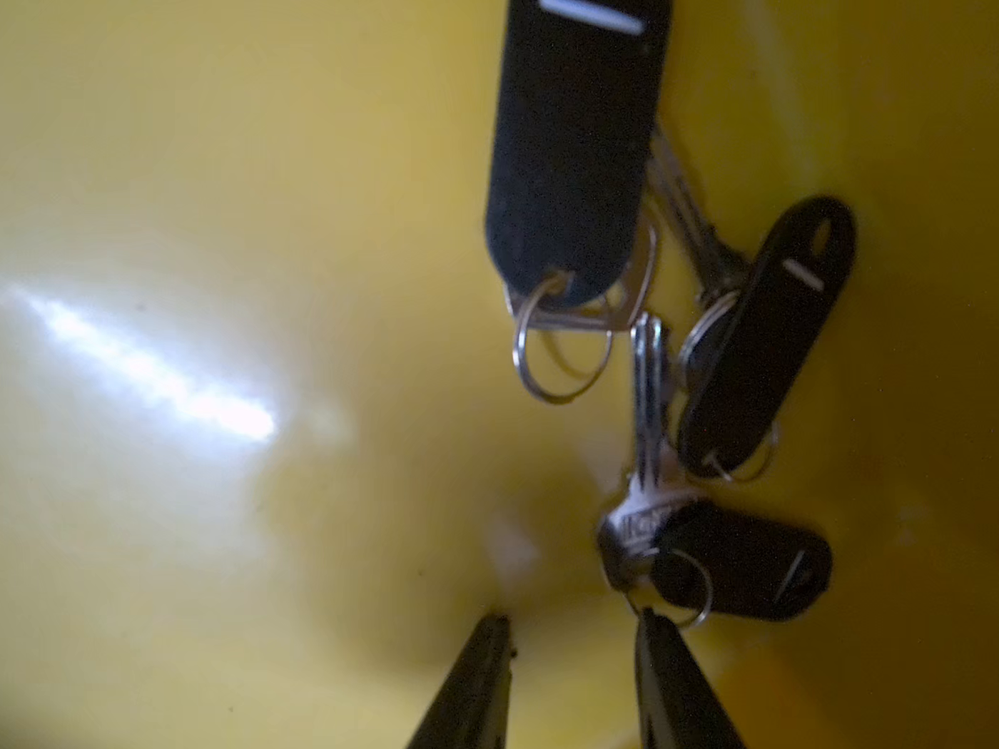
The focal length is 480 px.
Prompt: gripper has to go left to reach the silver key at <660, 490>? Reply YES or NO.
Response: NO

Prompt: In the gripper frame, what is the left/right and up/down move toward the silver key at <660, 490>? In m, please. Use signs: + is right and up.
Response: (0.017, 0.024)

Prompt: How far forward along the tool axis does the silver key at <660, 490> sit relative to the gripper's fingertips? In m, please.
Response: 0.012

